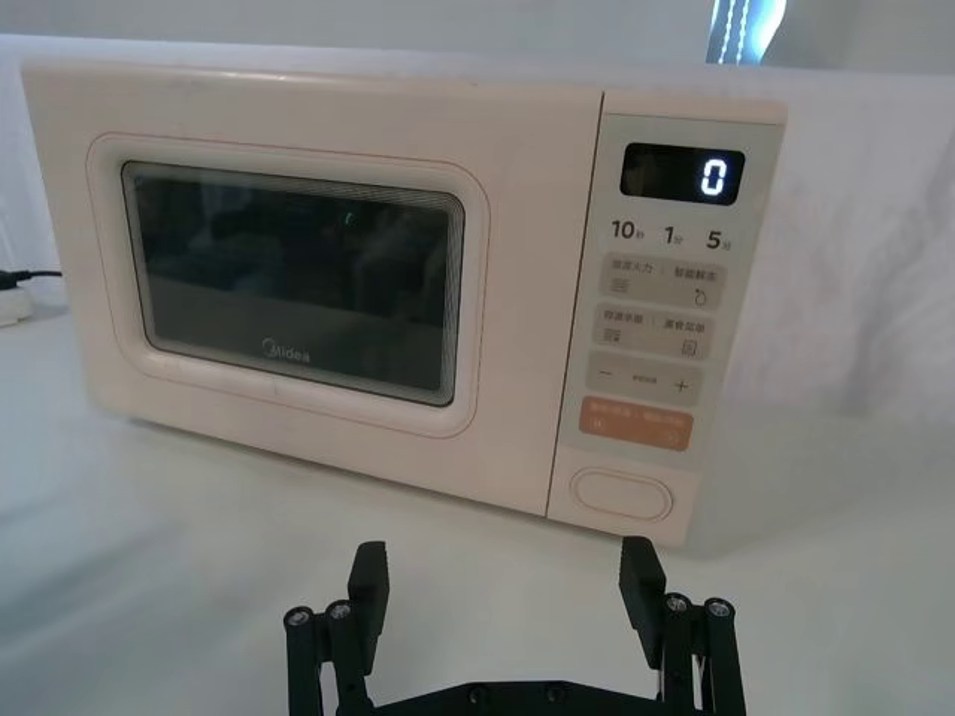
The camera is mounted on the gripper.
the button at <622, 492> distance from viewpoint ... 33.1 cm
